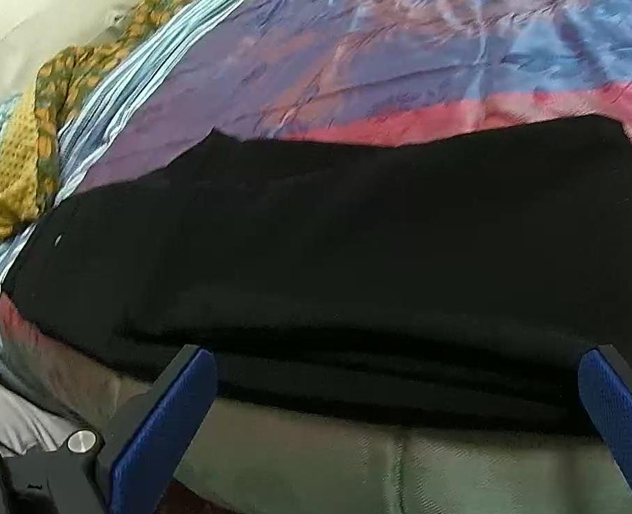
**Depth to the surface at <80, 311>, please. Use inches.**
The camera is 12.7 inches from the surface at <80, 311>.

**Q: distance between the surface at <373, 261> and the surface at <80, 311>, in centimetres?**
The distance is about 26.3 centimetres.

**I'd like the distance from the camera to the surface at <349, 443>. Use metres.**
Approximately 0.156 metres.

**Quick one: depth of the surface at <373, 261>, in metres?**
Roughly 0.207 metres from the viewpoint.

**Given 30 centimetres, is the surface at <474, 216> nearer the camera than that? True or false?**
true

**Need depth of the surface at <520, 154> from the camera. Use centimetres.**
About 20.4 centimetres from the camera.

